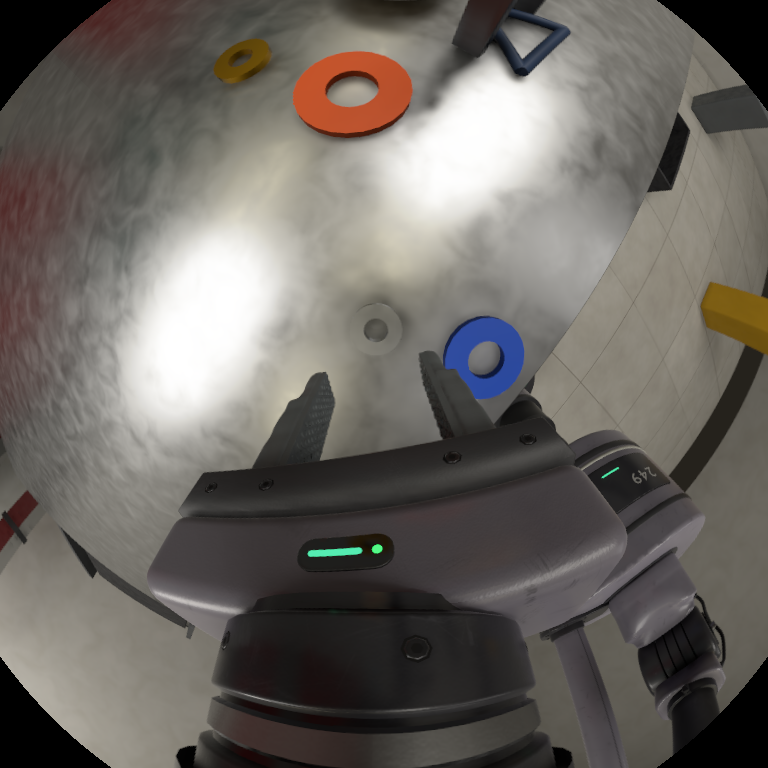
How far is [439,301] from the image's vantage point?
297 millimetres

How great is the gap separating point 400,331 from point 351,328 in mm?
52

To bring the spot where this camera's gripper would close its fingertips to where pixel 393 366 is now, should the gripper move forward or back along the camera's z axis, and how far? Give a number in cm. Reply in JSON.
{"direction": "forward", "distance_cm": 14.1}

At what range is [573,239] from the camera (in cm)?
26.2

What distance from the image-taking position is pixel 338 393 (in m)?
0.339

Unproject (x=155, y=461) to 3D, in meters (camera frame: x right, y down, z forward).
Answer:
(-0.418, 0.142, 0.388)

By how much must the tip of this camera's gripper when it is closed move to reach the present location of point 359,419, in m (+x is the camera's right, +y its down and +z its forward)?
(-0.025, 0.048, 0.168)

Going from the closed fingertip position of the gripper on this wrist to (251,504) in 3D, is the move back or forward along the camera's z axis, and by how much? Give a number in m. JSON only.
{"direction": "back", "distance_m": 0.122}

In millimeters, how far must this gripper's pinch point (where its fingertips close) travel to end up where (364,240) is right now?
169

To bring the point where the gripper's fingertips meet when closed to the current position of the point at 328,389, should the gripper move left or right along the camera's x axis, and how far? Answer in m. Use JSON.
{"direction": "left", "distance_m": 0.030}

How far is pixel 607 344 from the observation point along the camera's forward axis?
4.093 feet

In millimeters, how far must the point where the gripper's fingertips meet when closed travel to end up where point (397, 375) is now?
147

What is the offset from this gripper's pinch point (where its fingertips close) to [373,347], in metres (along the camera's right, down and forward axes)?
(-0.006, -0.036, 0.118)

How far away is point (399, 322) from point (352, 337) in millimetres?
52

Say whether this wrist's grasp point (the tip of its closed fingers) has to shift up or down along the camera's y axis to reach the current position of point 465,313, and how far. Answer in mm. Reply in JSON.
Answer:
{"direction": "up", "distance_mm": 75}

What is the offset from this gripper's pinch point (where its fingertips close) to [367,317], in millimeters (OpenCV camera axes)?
(-12, -66, 104)

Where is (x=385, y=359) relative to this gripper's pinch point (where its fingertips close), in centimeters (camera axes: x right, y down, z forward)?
(0.7, -2.4, 13.7)

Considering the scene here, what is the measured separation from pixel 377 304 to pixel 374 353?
53 millimetres

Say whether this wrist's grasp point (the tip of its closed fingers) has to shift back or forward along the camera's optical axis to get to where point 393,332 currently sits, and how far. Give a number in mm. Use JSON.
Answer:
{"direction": "forward", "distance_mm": 112}

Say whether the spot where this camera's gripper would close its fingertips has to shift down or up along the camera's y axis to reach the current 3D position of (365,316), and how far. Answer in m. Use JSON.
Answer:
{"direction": "up", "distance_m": 0.067}
